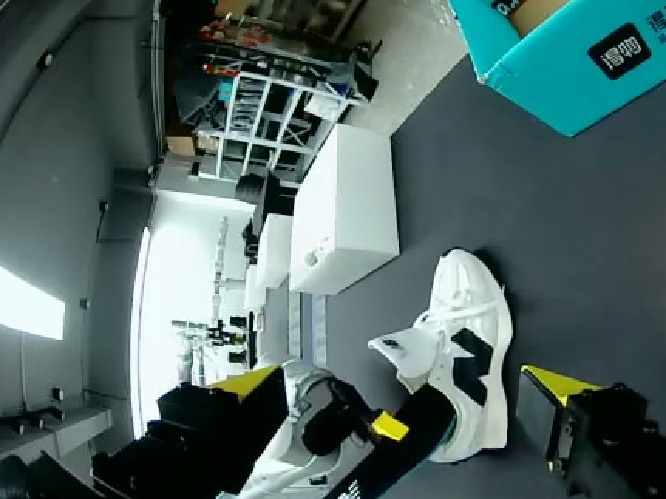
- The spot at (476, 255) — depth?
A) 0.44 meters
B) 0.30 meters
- A)
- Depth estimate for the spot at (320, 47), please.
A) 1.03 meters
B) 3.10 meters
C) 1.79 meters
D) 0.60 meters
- B)
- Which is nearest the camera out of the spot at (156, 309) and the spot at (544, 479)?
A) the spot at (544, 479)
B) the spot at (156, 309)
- A)
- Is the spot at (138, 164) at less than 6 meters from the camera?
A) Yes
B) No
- A)
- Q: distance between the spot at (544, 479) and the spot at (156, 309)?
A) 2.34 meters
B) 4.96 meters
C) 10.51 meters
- B)
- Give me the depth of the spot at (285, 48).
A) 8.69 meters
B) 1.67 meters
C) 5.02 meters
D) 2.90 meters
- D)
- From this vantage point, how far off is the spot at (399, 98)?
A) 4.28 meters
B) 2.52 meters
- B)
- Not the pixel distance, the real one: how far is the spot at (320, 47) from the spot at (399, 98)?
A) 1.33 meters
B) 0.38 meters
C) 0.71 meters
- A)
